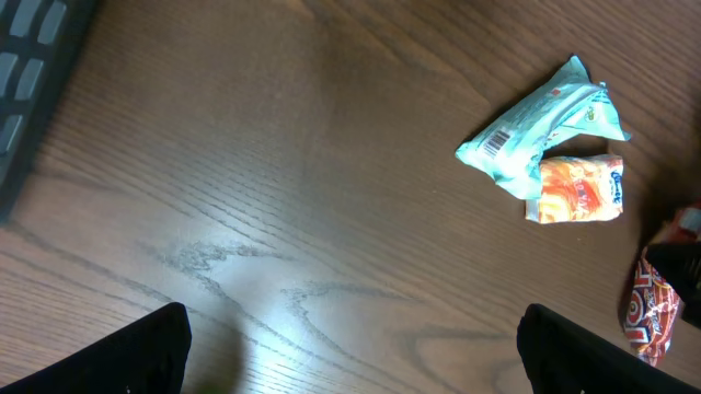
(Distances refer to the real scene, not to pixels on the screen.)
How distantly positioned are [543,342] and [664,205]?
359 mm

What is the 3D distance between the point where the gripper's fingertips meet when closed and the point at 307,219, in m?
0.206

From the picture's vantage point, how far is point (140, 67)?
262 mm

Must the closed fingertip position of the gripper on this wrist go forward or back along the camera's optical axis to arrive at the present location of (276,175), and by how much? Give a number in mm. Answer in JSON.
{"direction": "forward", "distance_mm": 192}

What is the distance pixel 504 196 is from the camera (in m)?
0.315

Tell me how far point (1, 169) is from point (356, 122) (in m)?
0.251

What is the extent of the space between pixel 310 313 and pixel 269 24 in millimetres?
238

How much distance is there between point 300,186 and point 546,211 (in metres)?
0.202

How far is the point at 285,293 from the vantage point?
30.6cm

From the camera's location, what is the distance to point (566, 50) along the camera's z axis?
0.298 metres

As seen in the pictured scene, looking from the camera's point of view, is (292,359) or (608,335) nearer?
(292,359)

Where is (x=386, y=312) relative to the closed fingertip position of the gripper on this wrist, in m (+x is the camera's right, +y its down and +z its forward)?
(0.030, 0.070, 0.226)

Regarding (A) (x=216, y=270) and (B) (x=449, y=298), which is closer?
(A) (x=216, y=270)

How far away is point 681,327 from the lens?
0.364m

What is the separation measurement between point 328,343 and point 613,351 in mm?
282

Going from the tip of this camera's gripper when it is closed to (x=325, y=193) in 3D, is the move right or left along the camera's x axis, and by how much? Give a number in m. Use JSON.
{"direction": "left", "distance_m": 0.022}

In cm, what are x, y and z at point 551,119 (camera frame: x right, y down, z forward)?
(14.8, -5.9, 26.5)

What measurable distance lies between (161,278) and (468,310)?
27.1cm

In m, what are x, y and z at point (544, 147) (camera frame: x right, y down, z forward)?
(0.154, -0.041, 0.285)

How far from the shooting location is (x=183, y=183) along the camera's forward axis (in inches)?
11.02

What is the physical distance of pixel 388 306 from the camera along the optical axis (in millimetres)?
320

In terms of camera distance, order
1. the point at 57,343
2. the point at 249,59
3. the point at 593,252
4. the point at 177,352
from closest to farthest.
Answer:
the point at 177,352
the point at 249,59
the point at 57,343
the point at 593,252

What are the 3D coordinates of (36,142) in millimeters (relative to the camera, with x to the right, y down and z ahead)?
(-235, -41, 261)

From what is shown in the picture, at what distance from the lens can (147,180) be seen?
276 millimetres

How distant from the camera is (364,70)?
281 mm

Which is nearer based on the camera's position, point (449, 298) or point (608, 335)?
point (449, 298)

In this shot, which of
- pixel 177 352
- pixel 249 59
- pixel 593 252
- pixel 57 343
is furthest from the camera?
pixel 593 252
